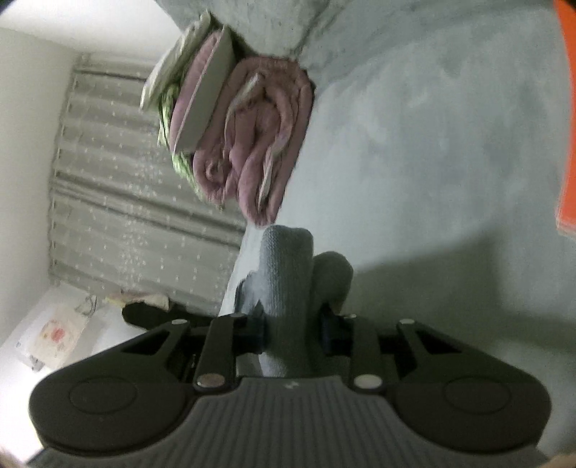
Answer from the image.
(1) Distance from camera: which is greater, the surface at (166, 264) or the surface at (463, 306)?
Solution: The surface at (166, 264).
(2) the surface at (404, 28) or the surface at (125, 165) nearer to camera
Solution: The surface at (404, 28).
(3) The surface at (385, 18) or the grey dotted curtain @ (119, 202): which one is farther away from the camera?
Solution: The grey dotted curtain @ (119, 202).
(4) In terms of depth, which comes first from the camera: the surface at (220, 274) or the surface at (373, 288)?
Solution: The surface at (373, 288).
